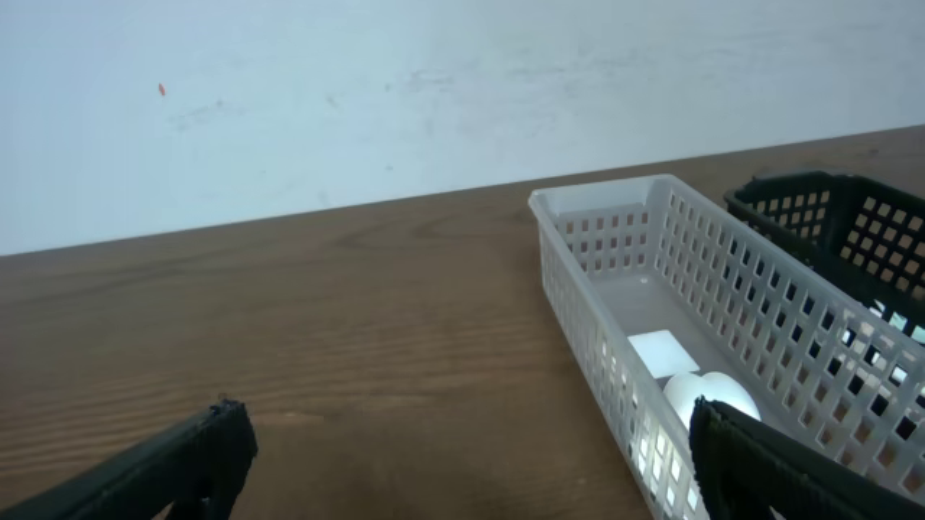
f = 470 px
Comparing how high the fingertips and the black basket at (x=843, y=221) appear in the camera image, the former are lower.
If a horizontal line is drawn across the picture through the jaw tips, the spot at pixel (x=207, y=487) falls below it.
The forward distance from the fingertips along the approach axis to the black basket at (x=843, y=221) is 28.8 centimeters.
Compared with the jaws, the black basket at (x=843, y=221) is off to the right.
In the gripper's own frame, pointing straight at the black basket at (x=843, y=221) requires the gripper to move down.
